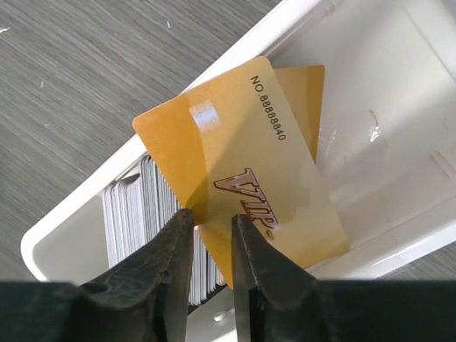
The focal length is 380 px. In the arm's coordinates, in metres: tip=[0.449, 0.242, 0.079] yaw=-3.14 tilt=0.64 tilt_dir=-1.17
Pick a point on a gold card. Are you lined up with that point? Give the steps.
Gold card: pixel (223, 138)
Going straight down, the gripper lands at: (210, 217)
Error right in the picture ≈ 0.006 m
Error up in the picture ≈ 0.033 m
Picture right, in the arm's axes = (cos(yaw), sin(yaw)) = (cos(-3.14), sin(-3.14)) = (-1.000, -0.002)
Picture up, in the arm's axes = (-sin(yaw), cos(yaw)) = (0.002, -1.000)
Move = error right × picture right + error up × picture up = 0.006 × (-1.000, -0.002) + 0.033 × (0.002, -1.000) = (-0.006, -0.033) m
Target = tip + move = (0.449, 0.242) + (-0.006, -0.033) = (0.443, 0.209) m
Distance to move = √((-0.006)² + (-0.033)²) = 0.034 m
Lined up (within 0.02 m)? 0.034 ≥ 0.02, so no
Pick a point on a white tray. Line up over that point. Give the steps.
White tray: pixel (442, 157)
Going straight down, the gripper lands at: (210, 217)
Error right in the picture ≈ 0.093 m
Error up in the picture ≈ 0.019 m
Picture right, in the arm's axes = (cos(yaw), sin(yaw)) = (cos(-3.14), sin(-3.14)) = (-1.000, -0.002)
Picture up, in the arm's axes = (-sin(yaw), cos(yaw)) = (0.002, -1.000)
Move = error right × picture right + error up × picture up = 0.093 × (-1.000, -0.002) + 0.019 × (0.002, -1.000) = (-0.093, -0.019) m
Target = tip + move = (0.449, 0.242) + (-0.093, -0.019) = (0.356, 0.223) m
Distance to move = √((-0.093)² + (-0.019)²) = 0.095 m
Lined up before moving (within 0.02 m)? 0.095 ≥ 0.02, so no
